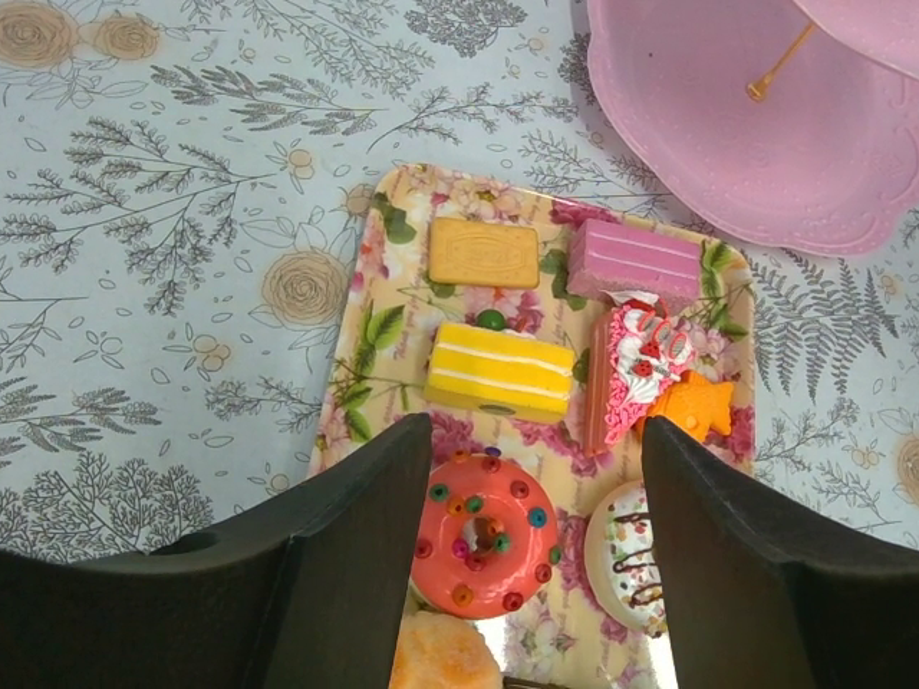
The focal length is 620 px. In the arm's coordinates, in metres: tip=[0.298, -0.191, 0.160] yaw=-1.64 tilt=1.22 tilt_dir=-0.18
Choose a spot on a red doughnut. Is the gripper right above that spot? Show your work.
Red doughnut: at (483, 534)
Where the gripper would land: (460, 483)
Error right in the picture ≈ 0.011 m
Error up in the picture ≈ -0.020 m
Picture right, in the arm's axes = (cos(yaw), sin(yaw)) = (cos(-1.64), sin(-1.64)) = (-0.069, -0.998)
Picture up, in the arm's axes = (-sin(yaw), cos(yaw)) = (0.998, -0.069)
Move = error right · picture right + error up · picture up = 0.011 · (-0.069, -0.998) + (-0.020) · (0.998, -0.069) = (-0.021, -0.010) m
Goal = tip + move = (0.298, -0.191) + (-0.021, -0.010) = (0.277, -0.201) m
Length of the move = √((-0.021)² + (-0.010)²) = 0.023 m
Lined up (within 0.02 m)? 0.023 ≥ 0.02, so no
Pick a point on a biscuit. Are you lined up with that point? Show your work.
Biscuit: at (483, 251)
Where the gripper would land: (460, 483)
Error right in the picture ≈ 0.009 m
Error up in the picture ≈ 0.118 m
Picture right, in the arm's axes = (cos(yaw), sin(yaw)) = (cos(-1.64), sin(-1.64)) = (-0.069, -0.998)
Picture up, in the arm's axes = (-sin(yaw), cos(yaw)) = (0.998, -0.069)
Move = error right · picture right + error up · picture up = 0.009 · (-0.069, -0.998) + 0.118 · (0.998, -0.069) = (0.117, -0.017) m
Goal = tip + move = (0.298, -0.191) + (0.117, -0.017) = (0.415, -0.208) m
Length of the move = √(0.117² + (-0.017)²) = 0.118 m
Lined up (within 0.02 m)? 0.118 ≥ 0.02, so no
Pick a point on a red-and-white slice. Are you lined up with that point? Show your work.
Red-and-white slice: at (638, 368)
Where the gripper would land: (460, 483)
Error right in the picture ≈ 0.078 m
Error up in the picture ≈ 0.055 m
Picture right, in the arm's axes = (cos(yaw), sin(yaw)) = (cos(-1.64), sin(-1.64)) = (-0.069, -0.998)
Picture up, in the arm's axes = (-sin(yaw), cos(yaw)) = (0.998, -0.069)
Move = error right · picture right + error up · picture up = 0.078 · (-0.069, -0.998) + 0.055 · (0.998, -0.069) = (0.050, -0.082) m
Goal = tip + move = (0.298, -0.191) + (0.050, -0.082) = (0.348, -0.273) m
Length of the move = √(0.050² + (-0.082)²) = 0.096 m
Lined up (within 0.02 m)? 0.096 ≥ 0.02, so no
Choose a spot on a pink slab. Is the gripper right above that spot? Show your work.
Pink slab: at (636, 260)
Where the gripper would land: (460, 483)
Error right in the picture ≈ 0.085 m
Error up in the picture ≈ 0.115 m
Picture right, in the arm's axes = (cos(yaw), sin(yaw)) = (cos(-1.64), sin(-1.64)) = (-0.069, -0.998)
Picture up, in the arm's axes = (-sin(yaw), cos(yaw)) = (0.998, -0.069)
Move = error right · picture right + error up · picture up = 0.085 · (-0.069, -0.998) + 0.115 · (0.998, -0.069) = (0.109, -0.093) m
Goal = tip + move = (0.298, -0.191) + (0.109, -0.093) = (0.407, -0.284) m
Length of the move = √(0.109² + (-0.093)²) = 0.143 m
Lined up (within 0.02 m)? 0.143 ≥ 0.02, so no
